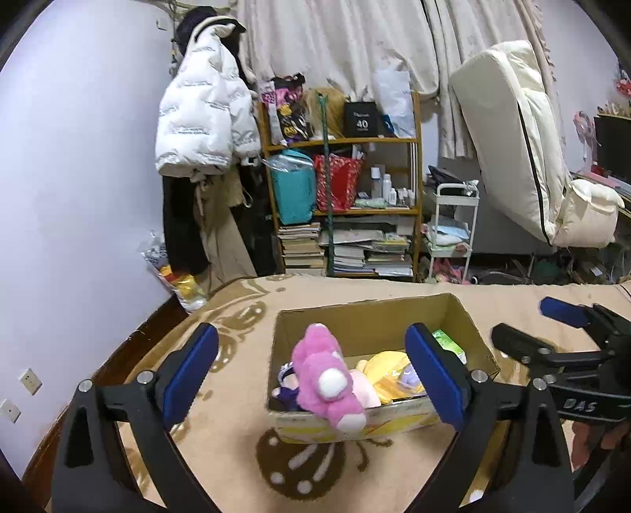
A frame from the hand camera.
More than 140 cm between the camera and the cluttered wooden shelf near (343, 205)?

no

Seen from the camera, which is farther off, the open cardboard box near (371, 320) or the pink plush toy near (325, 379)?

the open cardboard box

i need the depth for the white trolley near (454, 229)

94.5 cm

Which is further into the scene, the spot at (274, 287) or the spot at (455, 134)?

the spot at (455, 134)

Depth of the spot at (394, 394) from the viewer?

25.3 cm

